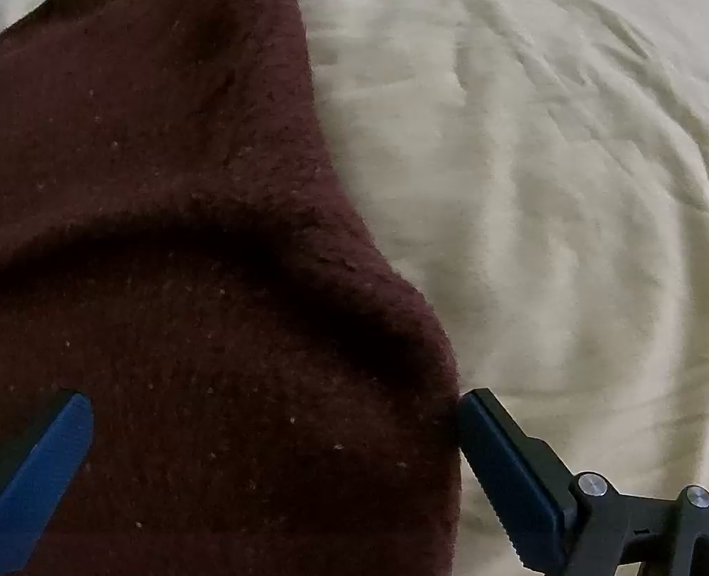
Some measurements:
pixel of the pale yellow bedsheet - x=604, y=206
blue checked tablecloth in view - No
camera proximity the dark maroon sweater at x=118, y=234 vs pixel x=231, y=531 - Pixel x=231, y=531
